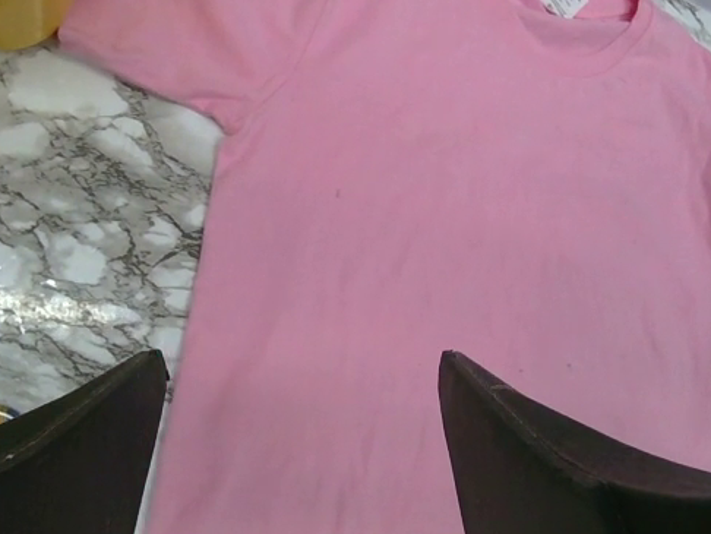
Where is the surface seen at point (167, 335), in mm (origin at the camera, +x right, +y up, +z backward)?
(-104, -38, -311)

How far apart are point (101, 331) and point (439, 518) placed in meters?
0.242

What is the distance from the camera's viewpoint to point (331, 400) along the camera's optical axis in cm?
34.8

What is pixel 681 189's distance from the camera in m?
0.512

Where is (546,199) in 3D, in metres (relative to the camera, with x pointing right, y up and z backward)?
(0.144, 0.050, -0.443)

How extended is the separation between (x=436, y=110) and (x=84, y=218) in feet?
0.801

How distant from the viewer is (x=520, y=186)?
1.423 ft

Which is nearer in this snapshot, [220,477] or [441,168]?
[220,477]

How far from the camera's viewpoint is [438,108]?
0.410 m

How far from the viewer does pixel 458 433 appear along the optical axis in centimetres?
13.3

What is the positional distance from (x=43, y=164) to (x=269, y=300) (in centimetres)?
14.3

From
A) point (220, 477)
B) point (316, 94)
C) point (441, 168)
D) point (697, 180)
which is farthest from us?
point (697, 180)

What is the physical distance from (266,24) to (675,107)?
1.222 feet

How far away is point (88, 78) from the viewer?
31.1 centimetres

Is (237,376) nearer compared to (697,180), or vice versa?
(237,376)

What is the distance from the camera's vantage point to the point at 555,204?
44.7 centimetres

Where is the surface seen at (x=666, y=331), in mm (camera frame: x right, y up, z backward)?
(256, -54, -482)

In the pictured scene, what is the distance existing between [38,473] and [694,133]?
586 millimetres

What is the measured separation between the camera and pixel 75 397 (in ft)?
0.348

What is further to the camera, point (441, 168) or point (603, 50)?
point (603, 50)

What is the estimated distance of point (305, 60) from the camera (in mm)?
369

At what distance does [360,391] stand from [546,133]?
9.79 inches

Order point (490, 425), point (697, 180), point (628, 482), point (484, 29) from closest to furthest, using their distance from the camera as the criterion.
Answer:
1. point (628, 482)
2. point (490, 425)
3. point (484, 29)
4. point (697, 180)
